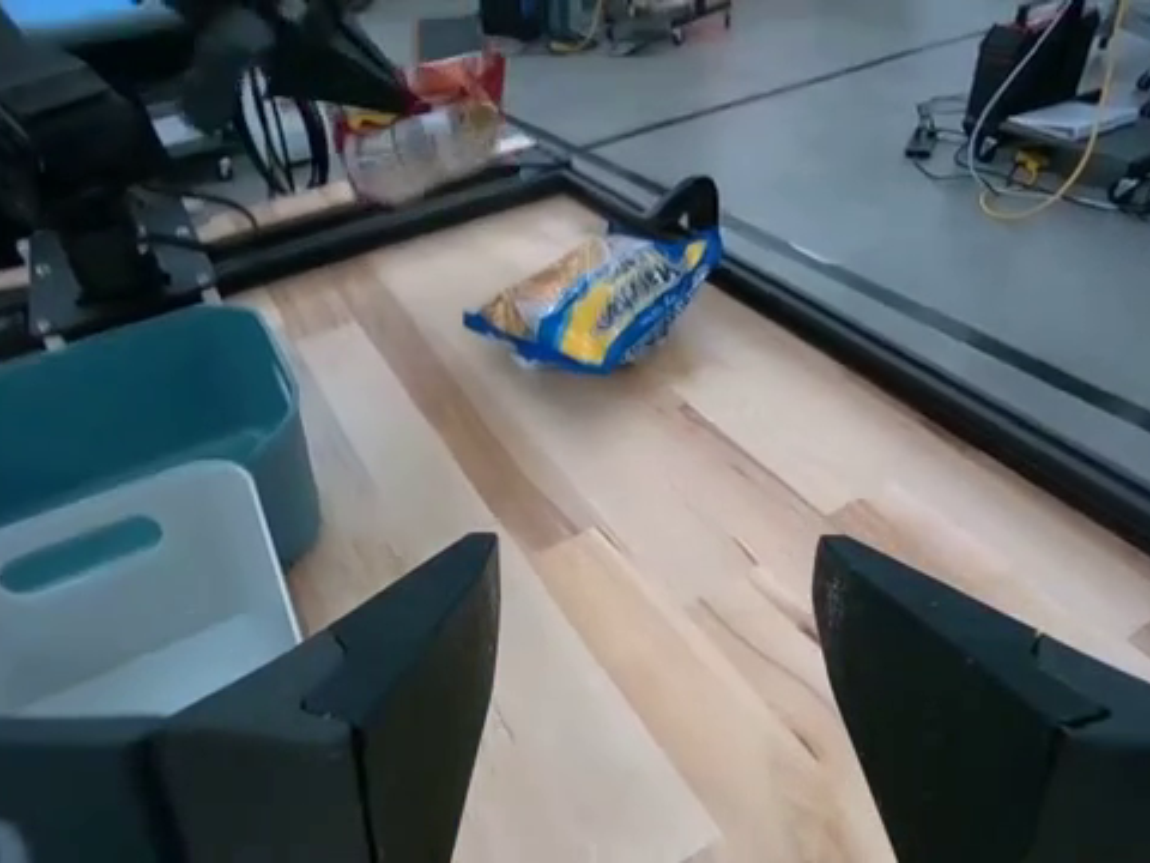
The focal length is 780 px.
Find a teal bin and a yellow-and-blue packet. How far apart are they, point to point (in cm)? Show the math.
Teal bin: pixel (164, 394), depth ≈ 43.5 cm
Yellow-and-blue packet: pixel (585, 315), depth ≈ 45.1 cm
Difference across the image ≈ 24.2 cm
Depth difference = 45.1 − 43.5 = 1.6 cm
Distance = √(difference across the image² + depth difference²) = √(24.2² + 1.6²) = 24.3 cm
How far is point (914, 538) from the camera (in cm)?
35.5
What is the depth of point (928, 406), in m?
0.419
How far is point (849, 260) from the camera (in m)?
2.669
